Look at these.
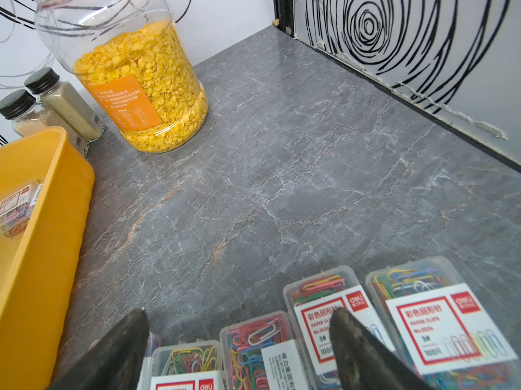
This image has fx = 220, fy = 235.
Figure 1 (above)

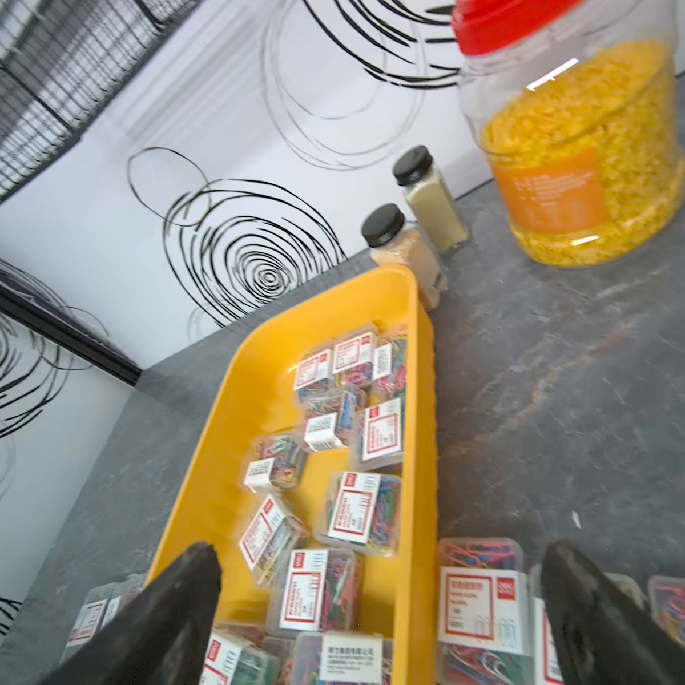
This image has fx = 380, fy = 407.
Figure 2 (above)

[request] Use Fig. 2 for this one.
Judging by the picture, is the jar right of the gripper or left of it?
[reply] Right.
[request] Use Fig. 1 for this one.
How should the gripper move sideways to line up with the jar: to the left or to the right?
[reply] Left.
